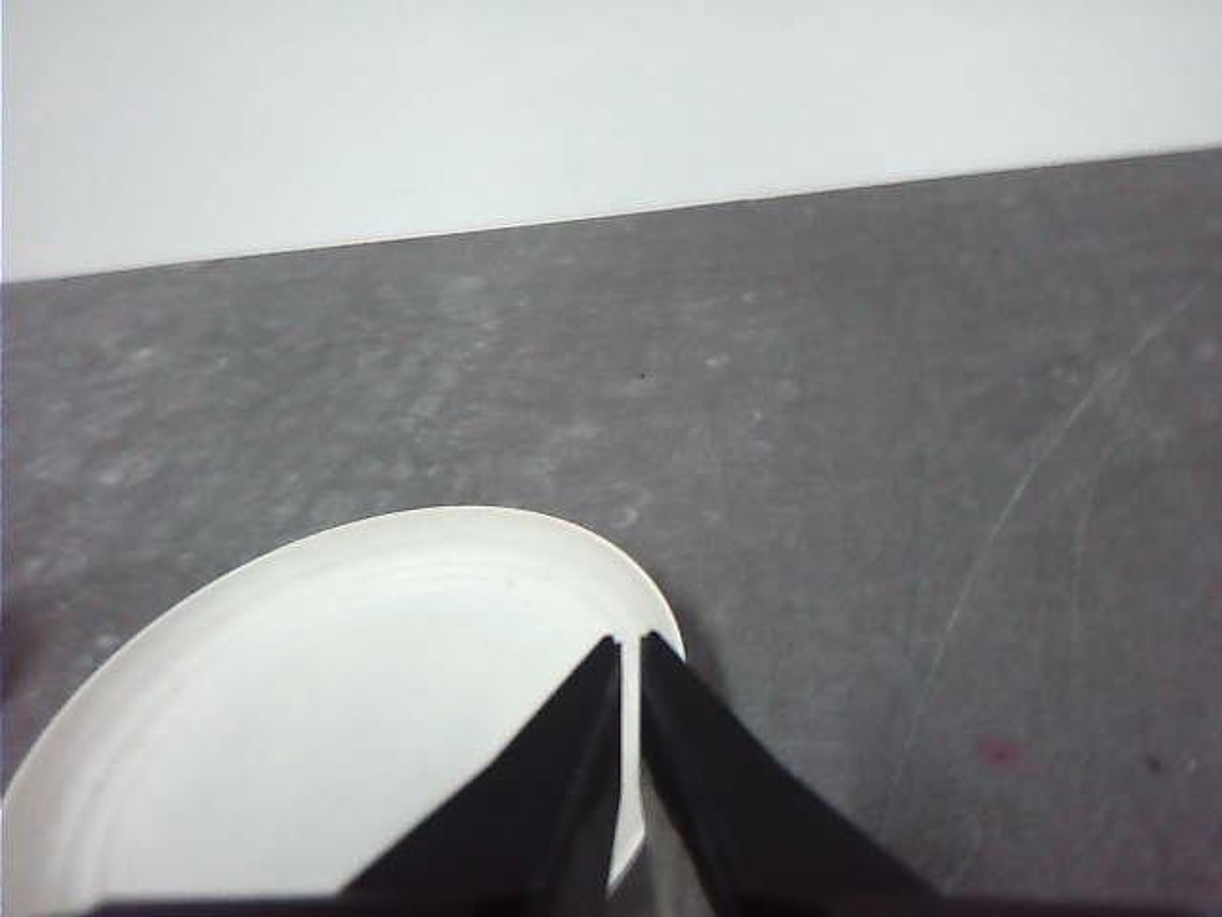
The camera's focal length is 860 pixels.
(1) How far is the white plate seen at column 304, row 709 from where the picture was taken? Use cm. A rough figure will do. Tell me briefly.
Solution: Looks like 29 cm.
